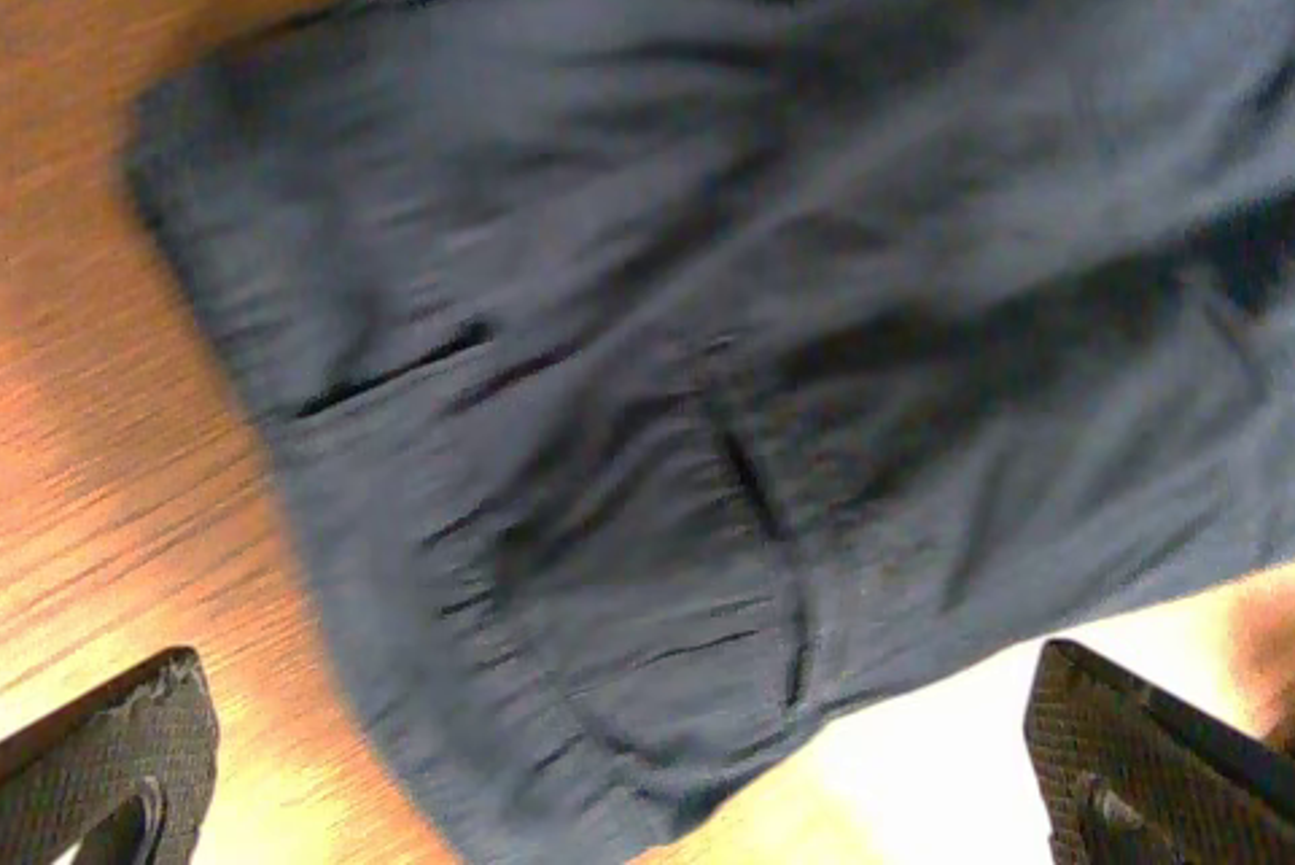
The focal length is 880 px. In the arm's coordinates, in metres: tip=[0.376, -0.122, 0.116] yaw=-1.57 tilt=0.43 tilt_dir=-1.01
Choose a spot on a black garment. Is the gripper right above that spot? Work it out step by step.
Black garment: at (830, 273)
Going straight down, the gripper lands at: (443, 421)
Offset right in the image ≈ 0.099 m
Offset up in the image ≈ 0.031 m
Image right, in the arm's axes = (cos(yaw), sin(yaw)) = (cos(-1.57), sin(-1.57)) = (0.001, -1.000)
Image up, in the arm's axes = (-sin(yaw), cos(yaw)) = (1.000, 0.001)
Move = offset right * image right + offset up * image up = 0.099 * (0.001, -1.000) + 0.031 * (1.000, 0.001) = (0.031, -0.099) m
Goal = tip + move = (0.376, -0.122) + (0.031, -0.099) = (0.407, -0.221) m
Length of the move = sqrt(0.031^2 + (-0.099)^2) = 0.104 m
Lined up (within 0.02 m)? 0.104 >= 0.02, so no
